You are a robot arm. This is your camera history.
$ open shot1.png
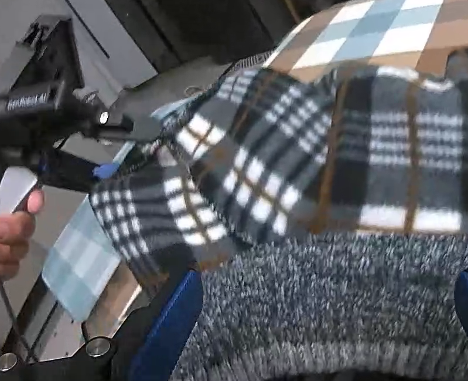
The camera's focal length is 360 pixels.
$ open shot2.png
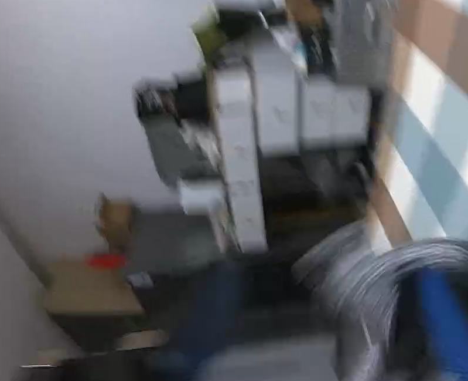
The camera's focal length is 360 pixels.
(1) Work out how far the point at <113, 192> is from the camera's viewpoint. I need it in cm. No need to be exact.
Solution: 210
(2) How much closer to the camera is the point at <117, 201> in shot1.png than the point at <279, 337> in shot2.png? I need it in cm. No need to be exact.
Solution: 228
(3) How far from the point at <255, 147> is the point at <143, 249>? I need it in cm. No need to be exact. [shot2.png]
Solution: 96
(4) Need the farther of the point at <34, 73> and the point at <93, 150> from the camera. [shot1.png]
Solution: point at <93, 150>
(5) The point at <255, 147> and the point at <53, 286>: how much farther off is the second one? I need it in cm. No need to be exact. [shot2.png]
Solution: 102
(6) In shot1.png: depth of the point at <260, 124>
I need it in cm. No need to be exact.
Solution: 19
